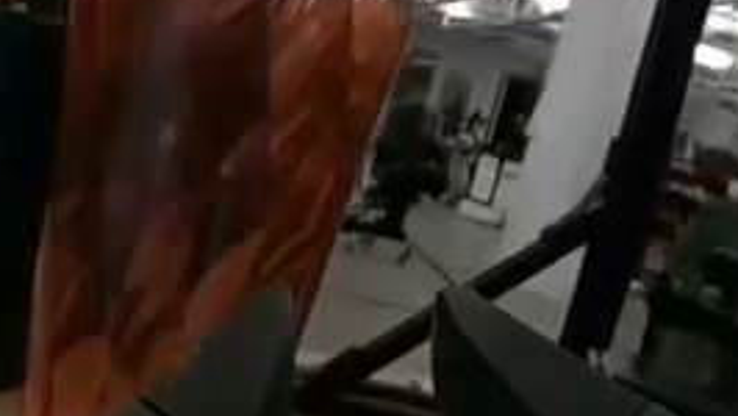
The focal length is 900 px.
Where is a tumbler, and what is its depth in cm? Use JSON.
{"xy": [206, 142], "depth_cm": 20.3}
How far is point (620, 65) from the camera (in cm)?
506.5
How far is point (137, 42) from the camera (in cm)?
20.4
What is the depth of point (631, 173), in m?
0.757
